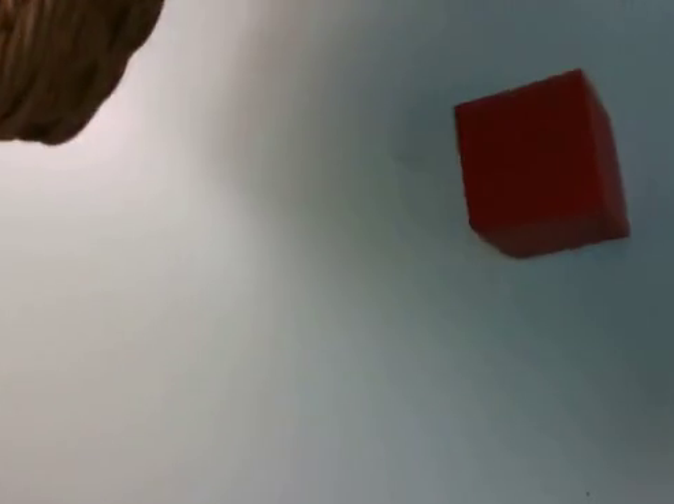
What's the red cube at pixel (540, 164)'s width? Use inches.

About 2.4 inches

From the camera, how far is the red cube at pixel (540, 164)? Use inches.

About 11.5 inches

